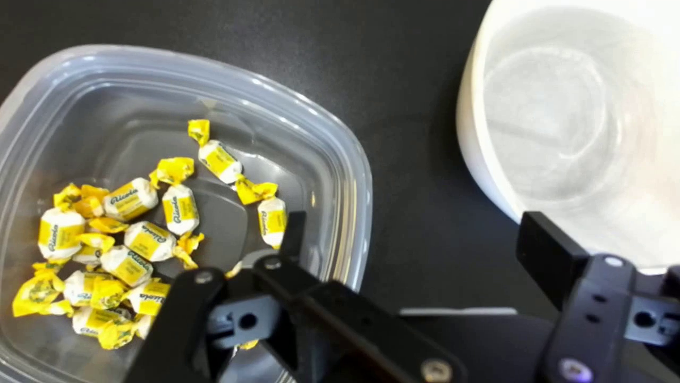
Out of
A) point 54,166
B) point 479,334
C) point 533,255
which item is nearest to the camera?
point 479,334

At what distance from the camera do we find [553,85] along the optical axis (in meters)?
0.248

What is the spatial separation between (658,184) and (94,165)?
1.090 feet

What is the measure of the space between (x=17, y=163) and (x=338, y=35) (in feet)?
0.597

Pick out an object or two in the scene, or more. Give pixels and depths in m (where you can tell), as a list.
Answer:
- clear bowl (313, 159)
- candy (130, 264): 0.209 m
- white bowl (552, 106): 0.249 m
- table (414, 106): 0.247 m

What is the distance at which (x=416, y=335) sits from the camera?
77 mm

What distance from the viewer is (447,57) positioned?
0.252m

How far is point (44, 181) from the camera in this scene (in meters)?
0.194

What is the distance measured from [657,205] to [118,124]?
0.318 meters

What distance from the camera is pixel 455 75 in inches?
9.89

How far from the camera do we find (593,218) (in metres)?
0.241

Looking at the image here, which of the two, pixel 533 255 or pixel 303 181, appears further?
pixel 303 181

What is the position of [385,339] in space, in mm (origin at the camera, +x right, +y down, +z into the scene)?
(9, 29, 77)

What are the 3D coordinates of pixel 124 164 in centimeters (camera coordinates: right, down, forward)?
(-12.4, -1.6, 22.4)

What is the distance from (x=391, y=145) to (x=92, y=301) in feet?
0.615

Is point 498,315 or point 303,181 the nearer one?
point 498,315

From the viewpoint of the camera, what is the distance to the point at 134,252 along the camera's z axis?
212 mm

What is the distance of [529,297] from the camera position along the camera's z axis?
0.809 ft
